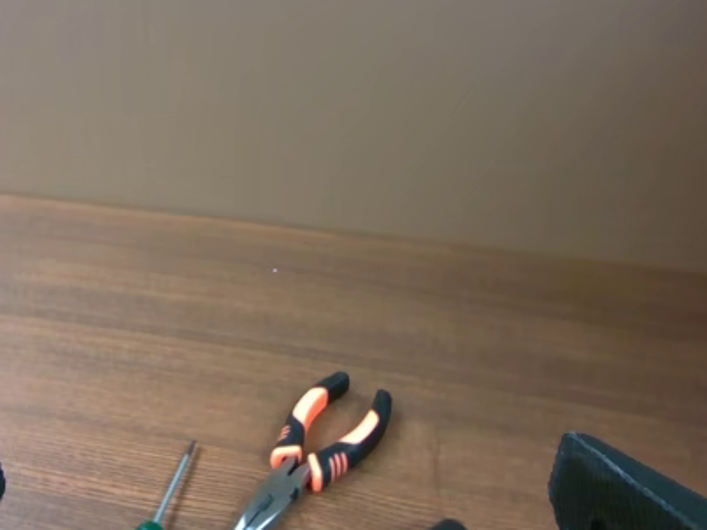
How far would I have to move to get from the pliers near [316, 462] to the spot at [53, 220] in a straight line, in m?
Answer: 0.421m
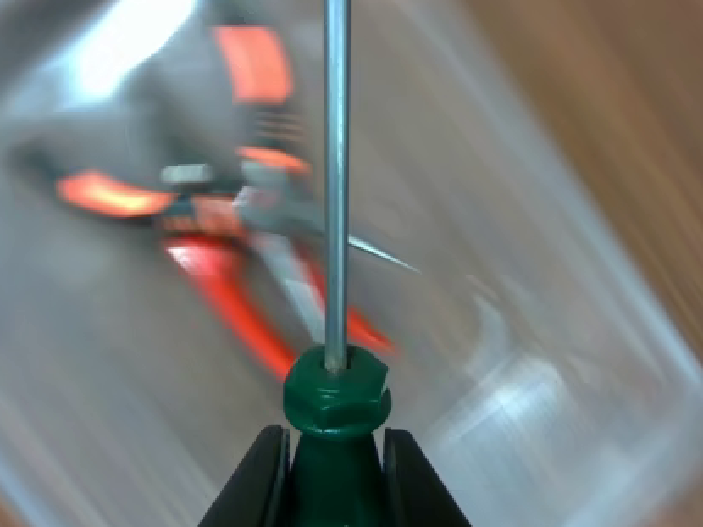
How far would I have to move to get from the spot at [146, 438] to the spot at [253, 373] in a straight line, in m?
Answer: 0.058m
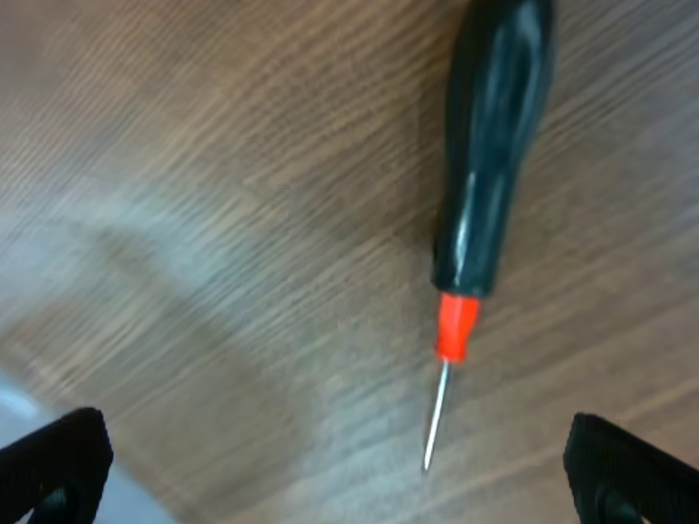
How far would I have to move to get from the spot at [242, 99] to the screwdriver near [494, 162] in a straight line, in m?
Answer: 0.072m
